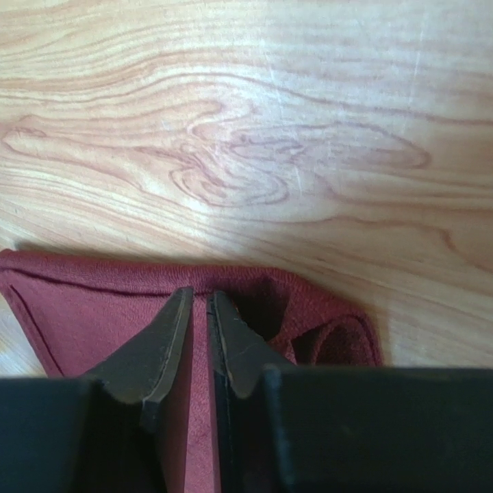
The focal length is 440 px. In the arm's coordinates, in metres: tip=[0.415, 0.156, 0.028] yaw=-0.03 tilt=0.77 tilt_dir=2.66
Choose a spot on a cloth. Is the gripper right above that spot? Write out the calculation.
Cloth: pixel (85, 300)
Spot straight below the gripper: (219, 279)
Gap right in the image ≈ -0.094 m
Gap up in the image ≈ -0.061 m
Image right, in the arm's axes = (cos(yaw), sin(yaw)) = (cos(-0.03), sin(-0.03)) = (1.000, -0.030)
Image up, in the arm's axes = (-sin(yaw), cos(yaw)) = (0.030, 1.000)
Move = gap right × image right + gap up × image up = -0.094 × (1.000, -0.030) + (-0.061) × (0.030, 1.000) = (-0.096, -0.058) m
New position = tip + move = (0.415, 0.156) + (-0.096, -0.058) = (0.319, 0.098) m
Distance to move = √((-0.096)² + (-0.058)²) = 0.112 m
Lined up (within 0.02 m)? 0.112 ≥ 0.02, so no
